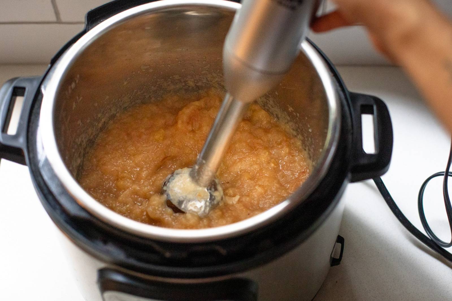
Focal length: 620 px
- the black plastic handle on cooker at (381, 138) width estimate: 37 millimetres
- the stainless steel blender shaft at (218, 140) grip opening: 20 millimetres
